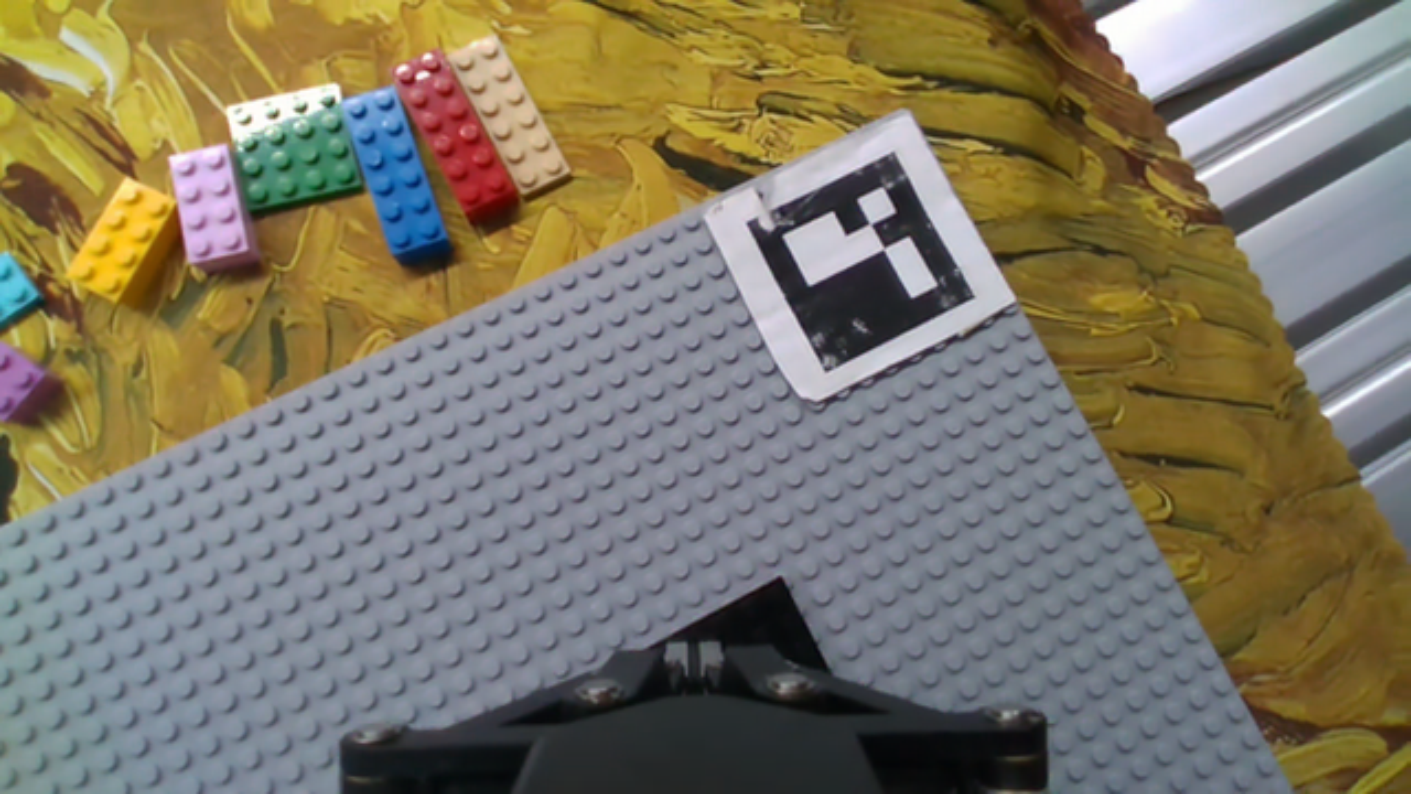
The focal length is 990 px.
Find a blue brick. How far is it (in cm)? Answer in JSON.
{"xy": [384, 144], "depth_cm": 27.7}
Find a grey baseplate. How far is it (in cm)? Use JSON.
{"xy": [464, 521], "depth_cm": 26.7}
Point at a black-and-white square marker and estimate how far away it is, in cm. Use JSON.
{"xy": [865, 272], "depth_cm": 28.7}
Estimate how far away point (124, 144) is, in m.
0.281
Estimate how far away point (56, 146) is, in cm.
28.0
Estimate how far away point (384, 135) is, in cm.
27.7
